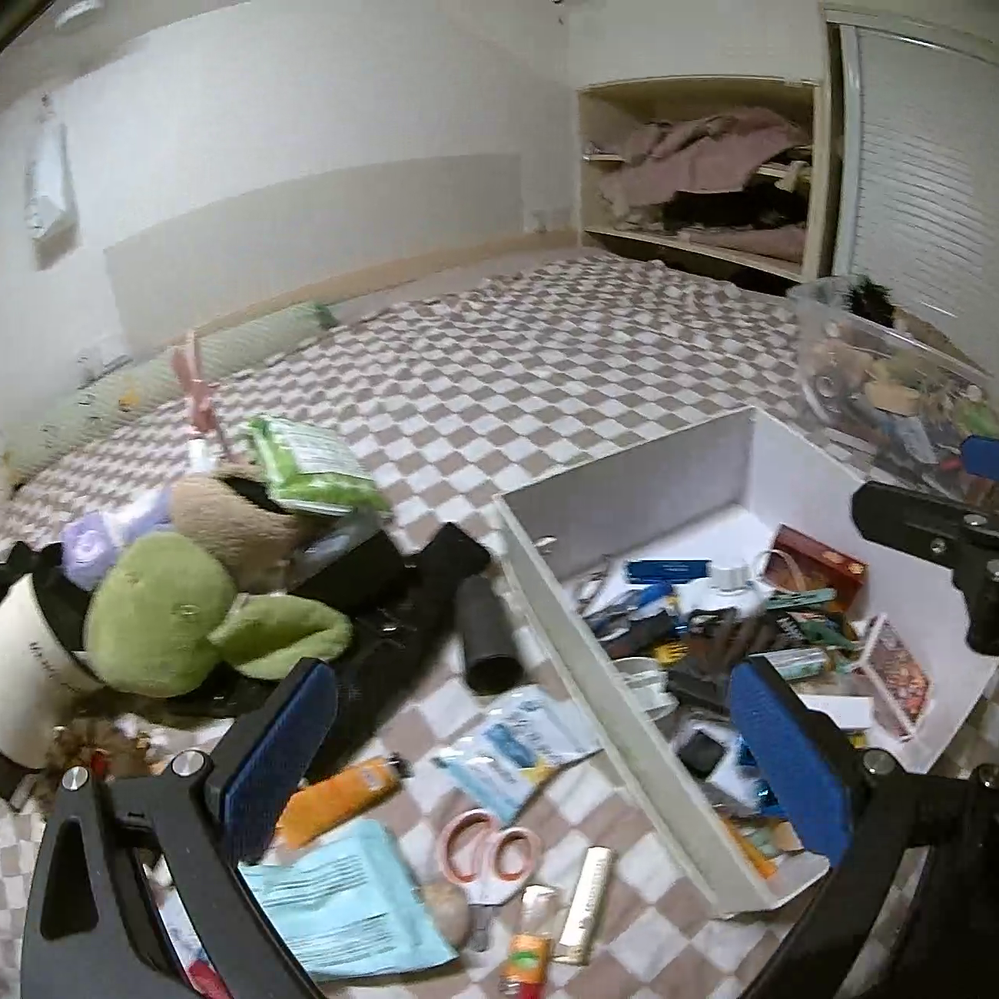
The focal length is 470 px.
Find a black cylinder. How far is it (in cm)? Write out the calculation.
Location: (487, 633)
Edges: (459, 642), (513, 626)
Span in pixels = sqrt((513 - 459)^2 + (642 - 626)^2) = 56 px
Physical span: about 4.2 cm
Depth = focal length * physical span / span in pixels = 470 * 4.2 / 56 = 35.2 cm
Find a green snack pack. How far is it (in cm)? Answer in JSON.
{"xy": [310, 465], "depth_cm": 42.9}
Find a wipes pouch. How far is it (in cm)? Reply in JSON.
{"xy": [514, 741], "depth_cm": 29.9}
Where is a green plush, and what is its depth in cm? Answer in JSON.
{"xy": [173, 615], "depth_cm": 28.9}
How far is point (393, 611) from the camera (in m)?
0.37
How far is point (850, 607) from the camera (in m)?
0.35
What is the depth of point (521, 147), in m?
1.08
